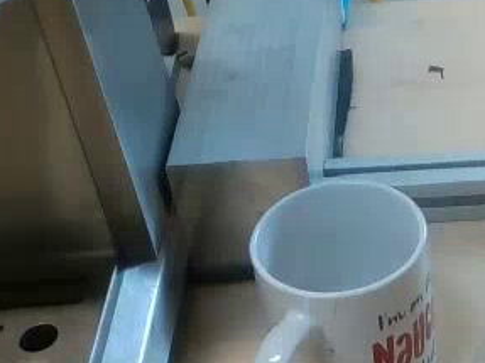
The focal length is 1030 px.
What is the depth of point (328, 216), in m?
0.503
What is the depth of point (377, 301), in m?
0.445
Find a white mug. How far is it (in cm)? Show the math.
Pixel: (340, 249)
Endpoints: (271, 319), (433, 319)
Size in pixels = 433 − 271 = 162 px
Actual size ≈ 7.7 cm
Depth = focal length × actual size ÷ size in pixels = 1030 × 7.7 ÷ 162 = 49.0 cm
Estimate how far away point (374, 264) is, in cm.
51.6
